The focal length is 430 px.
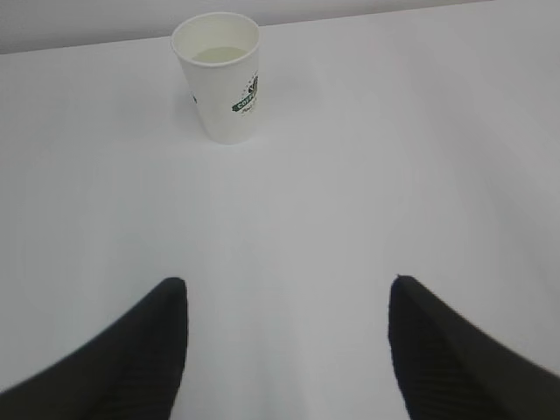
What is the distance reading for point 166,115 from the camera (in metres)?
0.509

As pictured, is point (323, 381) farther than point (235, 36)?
No

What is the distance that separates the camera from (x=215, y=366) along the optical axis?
1.079 feet

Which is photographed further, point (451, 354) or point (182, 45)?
point (182, 45)

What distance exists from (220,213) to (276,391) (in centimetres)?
17.0

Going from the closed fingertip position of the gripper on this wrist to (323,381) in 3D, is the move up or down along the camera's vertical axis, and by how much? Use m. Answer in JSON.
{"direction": "down", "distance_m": 0.105}

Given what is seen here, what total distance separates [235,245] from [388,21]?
418mm

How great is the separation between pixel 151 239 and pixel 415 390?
337mm

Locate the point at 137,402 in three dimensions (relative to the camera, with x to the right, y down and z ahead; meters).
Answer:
(-0.028, 0.040, 0.085)

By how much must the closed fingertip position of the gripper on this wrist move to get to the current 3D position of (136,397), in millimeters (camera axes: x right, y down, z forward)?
(-30, 7, -36)

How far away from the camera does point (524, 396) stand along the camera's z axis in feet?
0.216

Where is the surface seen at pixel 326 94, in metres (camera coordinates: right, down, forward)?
(0.057, -0.124, 0.525)

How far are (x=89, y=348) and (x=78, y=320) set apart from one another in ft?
1.016

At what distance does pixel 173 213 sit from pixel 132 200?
0.151ft

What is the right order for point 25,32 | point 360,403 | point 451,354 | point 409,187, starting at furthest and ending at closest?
point 25,32
point 409,187
point 360,403
point 451,354

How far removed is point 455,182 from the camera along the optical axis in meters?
0.433

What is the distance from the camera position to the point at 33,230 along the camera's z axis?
411 millimetres

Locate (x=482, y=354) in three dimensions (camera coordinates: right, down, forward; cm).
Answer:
(3.7, 2.9, 7.9)

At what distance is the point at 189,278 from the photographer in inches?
14.77

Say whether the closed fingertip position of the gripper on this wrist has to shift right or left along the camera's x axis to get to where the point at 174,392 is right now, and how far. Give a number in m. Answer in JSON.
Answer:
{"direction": "left", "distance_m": 0.029}

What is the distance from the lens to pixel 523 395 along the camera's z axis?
0.066 metres

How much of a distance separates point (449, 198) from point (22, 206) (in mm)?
419

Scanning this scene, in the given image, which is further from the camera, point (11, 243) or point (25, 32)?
point (25, 32)

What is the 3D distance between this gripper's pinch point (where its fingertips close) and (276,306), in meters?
0.244

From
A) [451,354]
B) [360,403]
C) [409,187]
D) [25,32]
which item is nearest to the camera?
[451,354]

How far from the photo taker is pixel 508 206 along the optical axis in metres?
0.413

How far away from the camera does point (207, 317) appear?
1.158 feet
